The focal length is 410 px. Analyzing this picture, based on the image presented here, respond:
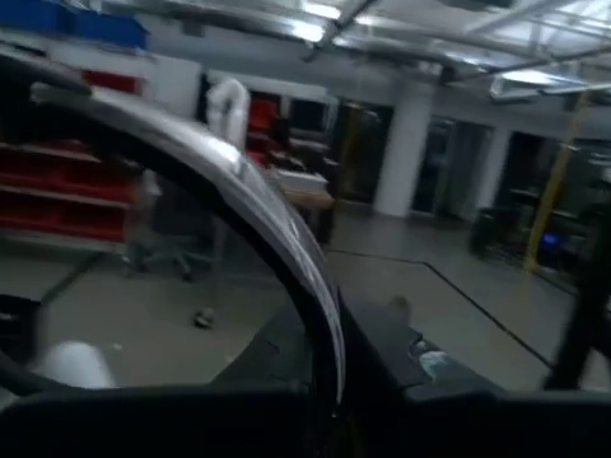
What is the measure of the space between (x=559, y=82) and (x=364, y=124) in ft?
8.496

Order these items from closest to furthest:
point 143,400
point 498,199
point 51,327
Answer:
point 143,400 < point 51,327 < point 498,199

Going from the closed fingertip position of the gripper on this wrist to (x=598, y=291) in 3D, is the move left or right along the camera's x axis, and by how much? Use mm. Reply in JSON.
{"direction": "right", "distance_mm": 426}

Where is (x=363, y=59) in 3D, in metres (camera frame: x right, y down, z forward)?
(0.738, -2.182, 5.327)

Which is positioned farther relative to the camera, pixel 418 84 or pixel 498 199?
pixel 498 199

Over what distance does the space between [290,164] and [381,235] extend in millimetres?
3119

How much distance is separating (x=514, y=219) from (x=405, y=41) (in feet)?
9.578

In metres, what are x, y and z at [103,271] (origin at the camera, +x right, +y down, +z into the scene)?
(-1.629, 0.344, 3.239)

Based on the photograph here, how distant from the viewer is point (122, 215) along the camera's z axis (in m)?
3.279

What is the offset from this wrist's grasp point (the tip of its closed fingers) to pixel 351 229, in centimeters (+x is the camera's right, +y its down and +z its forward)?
(64.1, -1.0, 573.6)

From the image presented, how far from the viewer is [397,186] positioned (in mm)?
5947

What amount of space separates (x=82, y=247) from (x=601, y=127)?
6.264 meters

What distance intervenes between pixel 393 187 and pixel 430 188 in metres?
0.581

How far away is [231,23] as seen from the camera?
461.5 centimetres

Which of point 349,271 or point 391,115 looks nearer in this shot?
point 349,271

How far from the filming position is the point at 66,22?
2915mm

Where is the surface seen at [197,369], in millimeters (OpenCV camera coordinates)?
(-607, 792, 2282)

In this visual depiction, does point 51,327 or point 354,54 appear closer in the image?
point 51,327

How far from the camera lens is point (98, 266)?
129.96 inches

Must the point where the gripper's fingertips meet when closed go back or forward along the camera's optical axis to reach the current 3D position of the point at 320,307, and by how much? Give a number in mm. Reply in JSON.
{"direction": "back", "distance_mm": 35}

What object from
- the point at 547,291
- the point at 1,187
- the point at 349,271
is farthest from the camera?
the point at 547,291

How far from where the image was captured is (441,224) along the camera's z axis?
642.4 centimetres

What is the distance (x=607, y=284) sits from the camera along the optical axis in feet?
2.015

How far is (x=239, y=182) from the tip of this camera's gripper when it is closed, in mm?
51

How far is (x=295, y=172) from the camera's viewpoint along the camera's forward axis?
8.743 ft

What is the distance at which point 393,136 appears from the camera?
18.848 feet

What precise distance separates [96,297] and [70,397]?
3201 mm
